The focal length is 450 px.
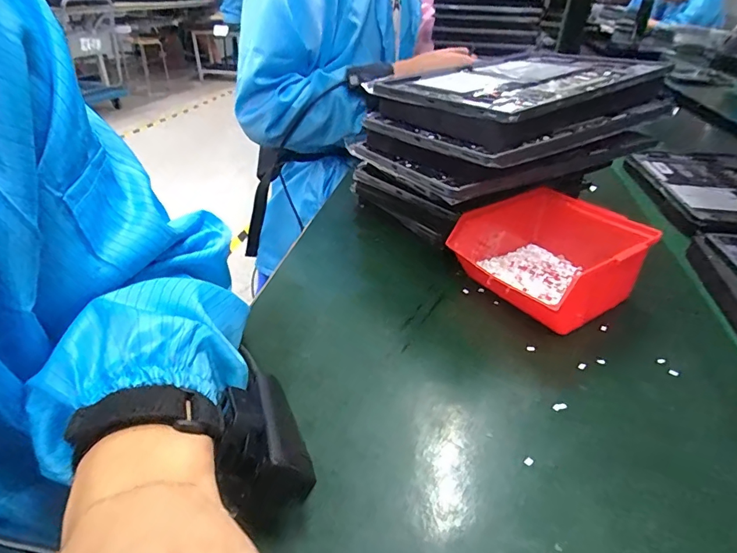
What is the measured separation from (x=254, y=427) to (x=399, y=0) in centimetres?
82.1

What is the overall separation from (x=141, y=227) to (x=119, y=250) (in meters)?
0.020

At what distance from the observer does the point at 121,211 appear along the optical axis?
0.891ft

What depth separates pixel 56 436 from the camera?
0.232m

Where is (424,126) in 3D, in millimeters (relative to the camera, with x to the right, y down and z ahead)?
(51, -135, 406)

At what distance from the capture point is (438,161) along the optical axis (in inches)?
14.79

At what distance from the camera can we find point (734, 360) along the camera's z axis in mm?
343

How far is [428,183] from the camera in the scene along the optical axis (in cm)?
37.0

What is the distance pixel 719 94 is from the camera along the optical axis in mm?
1529

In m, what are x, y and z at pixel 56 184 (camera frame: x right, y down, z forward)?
(-0.154, -0.045, 0.222)

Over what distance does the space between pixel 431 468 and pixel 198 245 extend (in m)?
0.216

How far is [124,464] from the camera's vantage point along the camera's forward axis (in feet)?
0.589

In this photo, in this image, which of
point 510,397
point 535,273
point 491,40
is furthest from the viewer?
point 491,40

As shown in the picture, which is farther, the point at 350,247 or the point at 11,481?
the point at 350,247

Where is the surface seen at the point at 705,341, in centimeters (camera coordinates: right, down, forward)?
(26.6, 5.1, 35.7)

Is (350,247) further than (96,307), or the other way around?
(350,247)

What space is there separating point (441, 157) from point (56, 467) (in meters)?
0.322

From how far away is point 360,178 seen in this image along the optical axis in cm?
51.6

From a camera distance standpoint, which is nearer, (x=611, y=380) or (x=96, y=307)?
(x=96, y=307)

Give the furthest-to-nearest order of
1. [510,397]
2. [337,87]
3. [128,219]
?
[337,87] > [510,397] > [128,219]

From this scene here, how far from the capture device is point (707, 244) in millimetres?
469

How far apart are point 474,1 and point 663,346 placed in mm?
1015

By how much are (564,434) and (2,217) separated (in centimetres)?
32.0
